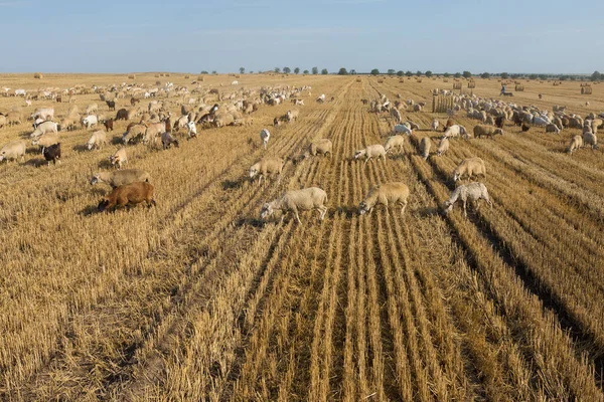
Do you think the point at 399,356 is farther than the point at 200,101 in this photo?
No

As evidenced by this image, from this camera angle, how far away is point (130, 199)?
40.0 ft

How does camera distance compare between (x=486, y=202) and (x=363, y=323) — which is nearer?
(x=363, y=323)

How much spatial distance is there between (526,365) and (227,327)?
5127mm

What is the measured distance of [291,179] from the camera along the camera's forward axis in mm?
15836

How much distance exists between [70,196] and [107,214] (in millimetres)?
2875

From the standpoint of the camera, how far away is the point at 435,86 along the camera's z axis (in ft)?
261

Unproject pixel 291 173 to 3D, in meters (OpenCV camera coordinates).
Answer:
(-0.49, -1.30, 17.06)

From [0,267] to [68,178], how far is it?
785 centimetres

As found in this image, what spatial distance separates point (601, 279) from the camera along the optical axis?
797cm

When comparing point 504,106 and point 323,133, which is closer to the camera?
point 323,133

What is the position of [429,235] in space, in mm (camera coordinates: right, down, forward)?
(3710, 1012, 10617)

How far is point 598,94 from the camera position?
60750 mm

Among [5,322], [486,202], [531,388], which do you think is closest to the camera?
[531,388]

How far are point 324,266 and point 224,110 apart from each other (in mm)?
27576

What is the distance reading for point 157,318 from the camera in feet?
23.6

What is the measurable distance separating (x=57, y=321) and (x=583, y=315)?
390 inches

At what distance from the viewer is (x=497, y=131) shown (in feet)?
86.2

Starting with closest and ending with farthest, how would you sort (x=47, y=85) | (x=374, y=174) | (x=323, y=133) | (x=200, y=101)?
1. (x=374, y=174)
2. (x=323, y=133)
3. (x=200, y=101)
4. (x=47, y=85)

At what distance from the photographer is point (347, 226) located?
11.4m

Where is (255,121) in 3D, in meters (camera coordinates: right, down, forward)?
(-4.25, -7.26, 33.06)

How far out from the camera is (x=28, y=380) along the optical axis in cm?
570

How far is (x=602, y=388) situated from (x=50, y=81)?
9452 centimetres
